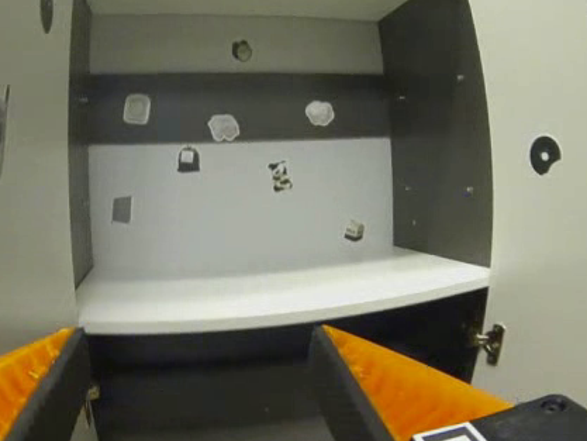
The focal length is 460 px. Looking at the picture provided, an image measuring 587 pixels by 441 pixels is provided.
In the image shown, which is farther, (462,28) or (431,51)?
(431,51)

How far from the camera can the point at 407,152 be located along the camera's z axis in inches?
26.72

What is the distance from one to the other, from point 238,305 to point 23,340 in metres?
0.261

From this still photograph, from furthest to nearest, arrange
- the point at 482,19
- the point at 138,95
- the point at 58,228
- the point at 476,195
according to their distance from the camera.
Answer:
the point at 138,95 > the point at 476,195 > the point at 482,19 > the point at 58,228

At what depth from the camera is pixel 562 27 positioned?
0.336 meters

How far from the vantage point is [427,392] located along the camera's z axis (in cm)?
11.1

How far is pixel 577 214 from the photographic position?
36.2 centimetres

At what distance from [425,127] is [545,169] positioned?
246 millimetres

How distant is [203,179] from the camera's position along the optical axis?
655mm

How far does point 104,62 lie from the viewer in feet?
1.920

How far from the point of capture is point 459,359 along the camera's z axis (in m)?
0.539

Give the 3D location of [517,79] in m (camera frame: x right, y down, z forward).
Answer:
(0.245, -0.151, 0.415)

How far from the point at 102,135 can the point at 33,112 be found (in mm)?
381

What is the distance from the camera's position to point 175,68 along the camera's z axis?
61.6cm

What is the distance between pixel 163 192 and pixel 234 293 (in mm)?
235

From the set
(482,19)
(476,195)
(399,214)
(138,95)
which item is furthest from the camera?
(399,214)

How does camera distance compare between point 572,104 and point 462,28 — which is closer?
point 572,104

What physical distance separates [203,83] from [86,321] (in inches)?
17.08

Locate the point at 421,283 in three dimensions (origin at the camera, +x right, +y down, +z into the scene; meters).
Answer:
(0.147, 0.085, 0.497)

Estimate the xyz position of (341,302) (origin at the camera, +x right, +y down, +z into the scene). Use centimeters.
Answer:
(5.1, 9.5, 45.4)

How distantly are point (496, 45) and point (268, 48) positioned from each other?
0.359 meters

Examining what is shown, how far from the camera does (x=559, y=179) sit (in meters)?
0.382

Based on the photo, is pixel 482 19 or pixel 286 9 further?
pixel 286 9
